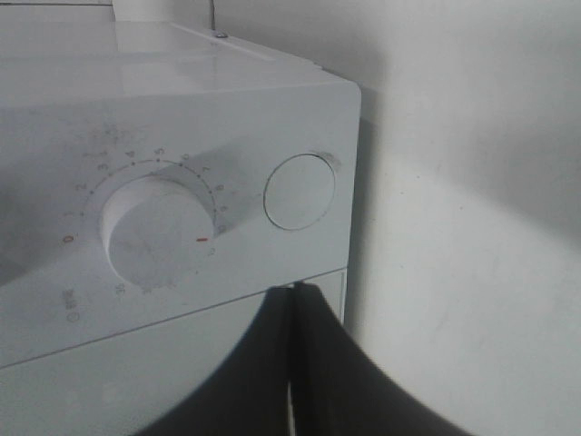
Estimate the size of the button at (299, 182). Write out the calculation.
Actual size ≈ 3.4 cm
Edges: (299, 154), (299, 229)
Size in the image = 229 − 154 = 75 px
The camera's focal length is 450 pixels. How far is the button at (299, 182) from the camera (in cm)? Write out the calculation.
Distance = focal length × actual size ÷ size in the image = 450 × 3.4 ÷ 75 = 20.4 cm
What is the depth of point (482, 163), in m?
0.163
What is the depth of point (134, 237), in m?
0.151
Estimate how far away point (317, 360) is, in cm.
8.1
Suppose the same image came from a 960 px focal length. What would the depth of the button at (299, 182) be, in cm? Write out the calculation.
Distance = focal length × actual size ÷ size in the image = 960 × 3.4 ÷ 75 = 43.5 cm
